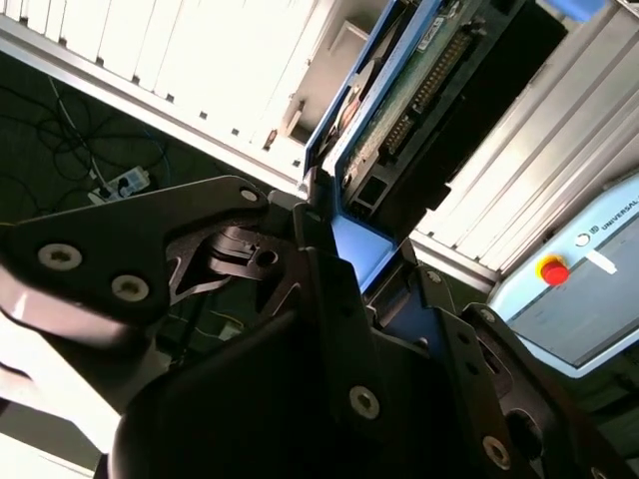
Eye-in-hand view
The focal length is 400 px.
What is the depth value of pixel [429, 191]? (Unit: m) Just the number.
0.123
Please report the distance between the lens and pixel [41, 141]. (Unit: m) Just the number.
1.319
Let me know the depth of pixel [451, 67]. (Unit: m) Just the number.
0.109
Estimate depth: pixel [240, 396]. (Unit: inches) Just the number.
2.5
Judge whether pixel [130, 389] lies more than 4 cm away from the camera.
Yes.
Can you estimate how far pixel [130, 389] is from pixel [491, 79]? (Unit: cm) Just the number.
11.1
